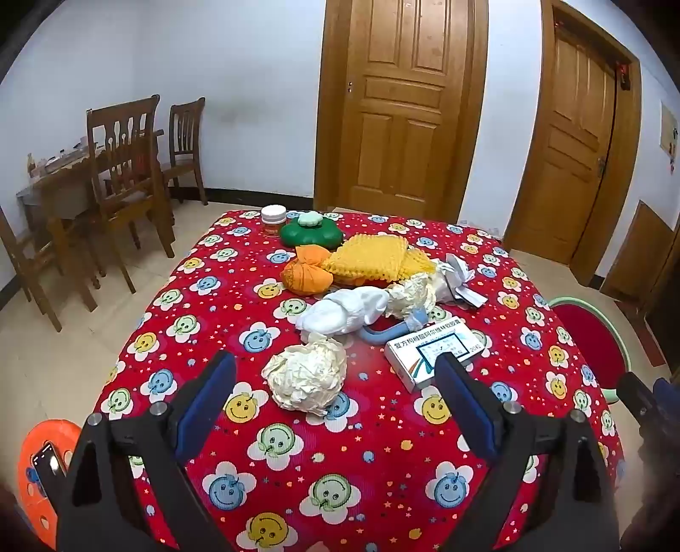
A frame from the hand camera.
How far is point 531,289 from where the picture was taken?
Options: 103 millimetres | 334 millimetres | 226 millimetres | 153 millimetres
334 millimetres
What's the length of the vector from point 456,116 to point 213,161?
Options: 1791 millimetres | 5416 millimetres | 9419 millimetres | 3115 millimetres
1791 millimetres
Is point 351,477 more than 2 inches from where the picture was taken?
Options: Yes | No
Yes
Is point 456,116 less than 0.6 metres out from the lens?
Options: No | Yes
No
